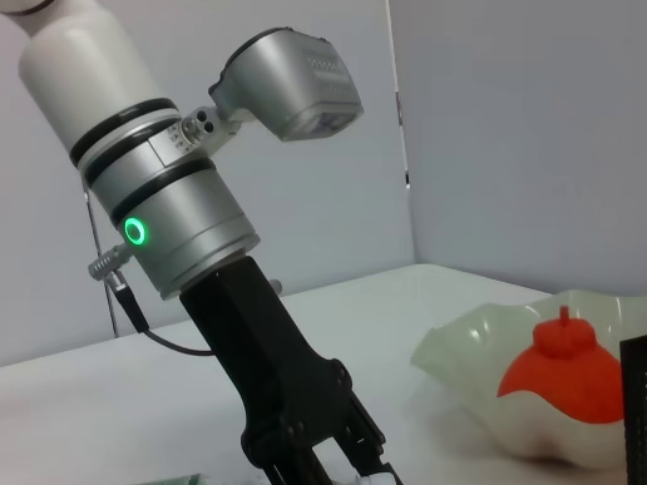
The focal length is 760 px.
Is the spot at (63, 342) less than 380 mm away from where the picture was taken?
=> no
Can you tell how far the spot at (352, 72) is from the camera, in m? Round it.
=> It's 0.94 m away.
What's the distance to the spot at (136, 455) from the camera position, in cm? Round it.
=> Close to 54 cm.
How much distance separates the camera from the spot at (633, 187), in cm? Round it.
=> Its depth is about 68 cm.
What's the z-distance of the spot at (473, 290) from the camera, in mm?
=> Looks like 854 mm.
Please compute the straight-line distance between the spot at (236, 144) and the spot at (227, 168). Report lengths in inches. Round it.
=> Close to 1 in.
